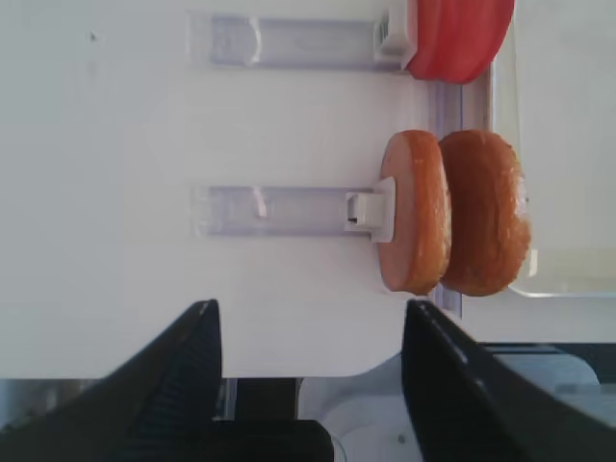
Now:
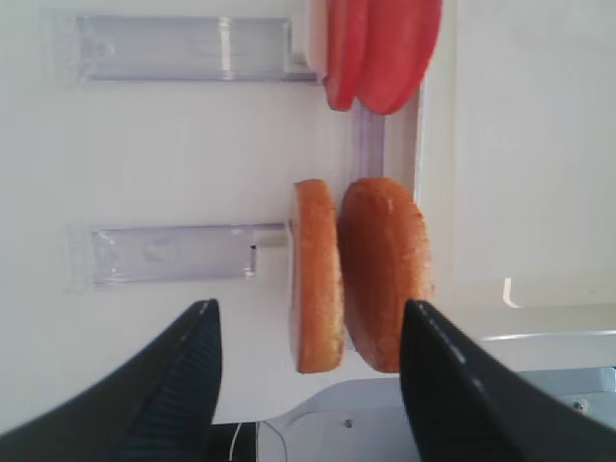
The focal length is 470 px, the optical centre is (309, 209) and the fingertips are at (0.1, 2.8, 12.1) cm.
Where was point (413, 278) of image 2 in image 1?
[510, 189]
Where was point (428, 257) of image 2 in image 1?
[521, 174]
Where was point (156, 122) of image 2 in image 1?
[269, 100]
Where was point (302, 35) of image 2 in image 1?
[400, 18]
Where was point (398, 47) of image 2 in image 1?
[479, 26]
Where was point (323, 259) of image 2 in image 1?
[433, 171]
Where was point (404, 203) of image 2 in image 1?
[495, 137]
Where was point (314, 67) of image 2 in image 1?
[408, 43]
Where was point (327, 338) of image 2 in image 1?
[439, 240]
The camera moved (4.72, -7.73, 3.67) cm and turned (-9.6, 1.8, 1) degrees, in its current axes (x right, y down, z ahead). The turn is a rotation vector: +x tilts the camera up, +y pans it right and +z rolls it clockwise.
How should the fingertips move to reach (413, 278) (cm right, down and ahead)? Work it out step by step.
Match in image 1: (510, 189)
Lens distortion: small
Corrected for the turn = (510, 189) rotated by (9.6, -1.8, -1) degrees = (496, 106)
Parallax in y = 106 − 278 = -172 px
Pixels from centre = 106 − 209 = -103 px
Depth = (focal length × move down − pixels from centre × move ahead) ÷ parallax = (470 × (-7.73) − (-103) × 3.67) ÷ (-172) = (-3633.1 − (-378.01)) ÷ (-172) = -3255.09 ÷ (-172) = 18.9 cm
Right of the camera = (x − centre x) × depth ÷ focal length = (413 − 309) × 18.9 ÷ 470 = 4.2 cm
Down from the camera = (y − centre y) × depth ÷ focal length = (278 − 209) × 18.9 ÷ 470 = 2.8 cm
Offset = (right, down, depth) − fingertips = (4.2, 2.8, 18.9) − (0.1, 2.8, 12.1) = (4.1, 0.0, 6.8) cm
Between the fingers? no
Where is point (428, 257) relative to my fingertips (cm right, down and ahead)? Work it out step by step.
Match in image 1: (521, 174)
Lens distortion: small
Corrected for the turn = (521, 174) rotated by (9.6, -1.8, -1) degrees = (508, 90)
Parallax in y = 90 − 257 = -167 px
Pixels from centre = 90 − 209 = -119 px
Depth = (focal length × move down − pixels from centre × move ahead) ÷ parallax = (470 × (-7.73) − (-119) × 3.67) ÷ (-167) = (-3633.1 − (-436.73)) ÷ (-167) = -3196.37 ÷ (-167) = 19.1 cm
Right of the camera = (x − centre x) × depth ÷ focal length = (428 − 309) × 19.1 ÷ 470 = 4.8 cm
Down from the camera = (y − centre y) × depth ÷ focal length = (257 − 209) × 19.1 ÷ 470 = 2.0 cm
Offset = (right, down, depth) − fingertips = (4.8, 2.0, 19.1) − (0.1, 2.8, 12.1) = (4.7, -0.8, 7.0) cm
Between the fingers? no
